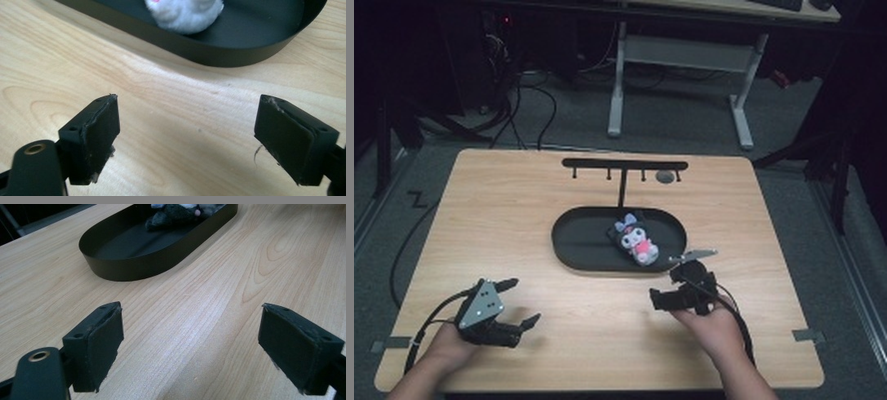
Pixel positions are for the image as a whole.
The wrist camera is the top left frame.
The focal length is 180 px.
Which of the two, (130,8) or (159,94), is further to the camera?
(130,8)

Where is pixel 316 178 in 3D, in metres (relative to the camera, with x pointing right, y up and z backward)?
(0.054, -0.031, -0.067)

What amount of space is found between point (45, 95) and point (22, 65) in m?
0.039

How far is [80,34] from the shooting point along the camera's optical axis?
162 mm

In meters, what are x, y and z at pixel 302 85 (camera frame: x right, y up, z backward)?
(0.104, 0.010, -0.141)

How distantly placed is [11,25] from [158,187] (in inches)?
7.84

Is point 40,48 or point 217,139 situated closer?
point 217,139

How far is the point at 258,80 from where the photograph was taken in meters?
0.144

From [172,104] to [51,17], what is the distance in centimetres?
14.5

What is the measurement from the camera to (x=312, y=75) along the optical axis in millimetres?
143

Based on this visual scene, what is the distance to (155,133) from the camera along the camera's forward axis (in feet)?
0.443

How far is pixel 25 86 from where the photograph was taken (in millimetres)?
150

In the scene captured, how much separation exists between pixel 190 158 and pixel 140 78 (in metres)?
0.075

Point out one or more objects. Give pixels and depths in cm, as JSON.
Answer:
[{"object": "white fluff", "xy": [185, 12], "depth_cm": 12.3}]

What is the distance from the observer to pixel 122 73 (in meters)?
0.150

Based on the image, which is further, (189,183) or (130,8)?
(130,8)

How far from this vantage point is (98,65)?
0.501 feet

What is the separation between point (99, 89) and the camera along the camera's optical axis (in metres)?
0.147
